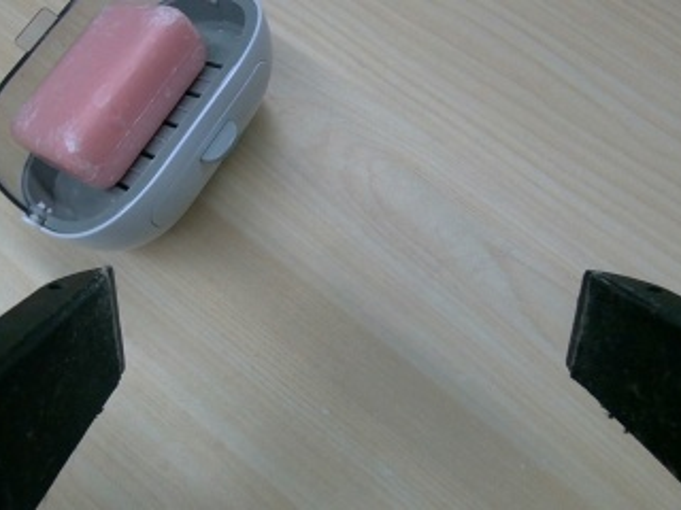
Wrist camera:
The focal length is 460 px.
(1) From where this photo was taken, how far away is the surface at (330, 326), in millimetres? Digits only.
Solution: 220
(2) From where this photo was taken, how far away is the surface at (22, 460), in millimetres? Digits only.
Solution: 58
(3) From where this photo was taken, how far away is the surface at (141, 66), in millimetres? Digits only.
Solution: 170
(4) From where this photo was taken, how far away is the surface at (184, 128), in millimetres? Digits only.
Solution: 165
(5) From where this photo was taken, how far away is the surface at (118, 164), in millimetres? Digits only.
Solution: 171
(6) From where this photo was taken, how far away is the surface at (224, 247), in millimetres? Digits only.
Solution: 223
